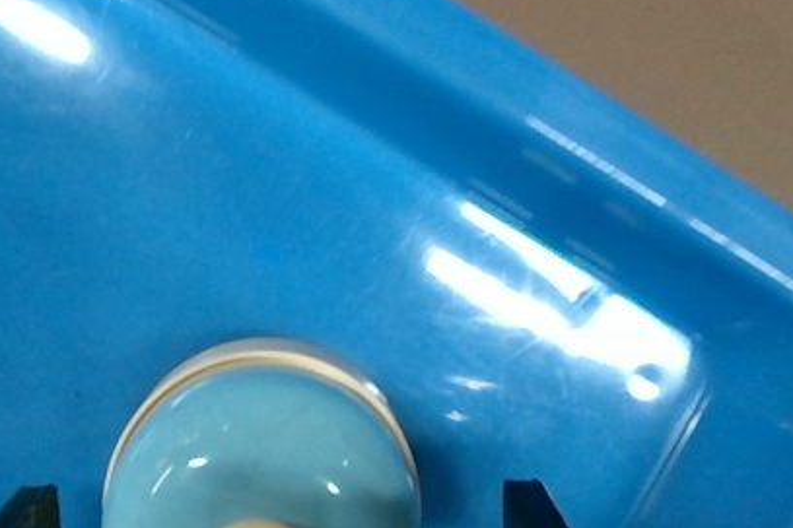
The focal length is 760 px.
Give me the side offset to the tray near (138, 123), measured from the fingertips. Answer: 0.030m to the left.
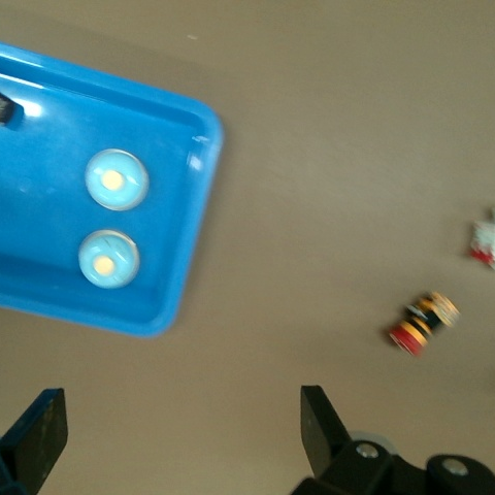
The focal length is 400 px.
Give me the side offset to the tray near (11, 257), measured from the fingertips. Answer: 0.212m to the left.
